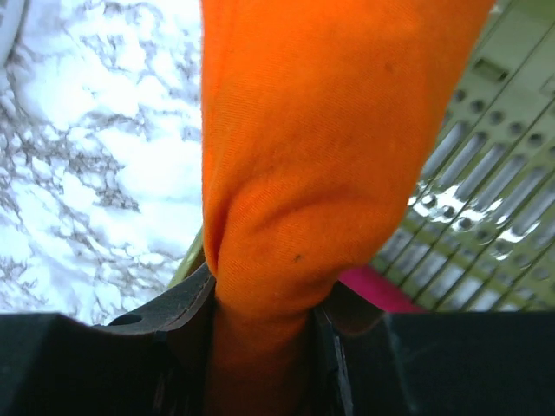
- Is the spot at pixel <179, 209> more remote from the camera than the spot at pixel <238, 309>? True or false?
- true
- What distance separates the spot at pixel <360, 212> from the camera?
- 91 mm
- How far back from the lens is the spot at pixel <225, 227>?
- 92 mm
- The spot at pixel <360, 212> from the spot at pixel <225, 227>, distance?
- 37 mm
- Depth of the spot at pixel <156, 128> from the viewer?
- 375 mm
